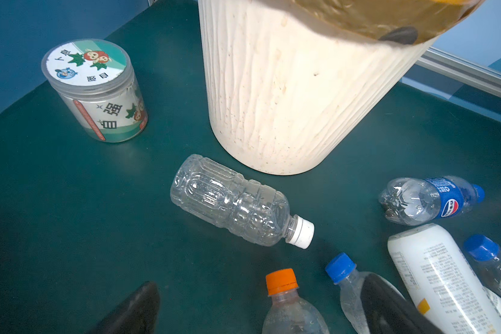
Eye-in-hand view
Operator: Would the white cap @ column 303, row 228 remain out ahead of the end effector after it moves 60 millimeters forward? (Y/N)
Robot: Y
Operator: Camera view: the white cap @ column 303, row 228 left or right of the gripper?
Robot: I'm going with right.
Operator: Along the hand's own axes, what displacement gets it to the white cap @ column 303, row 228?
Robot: You'd move 51 millimeters to the right, 67 millimeters down and 105 millimeters forward.
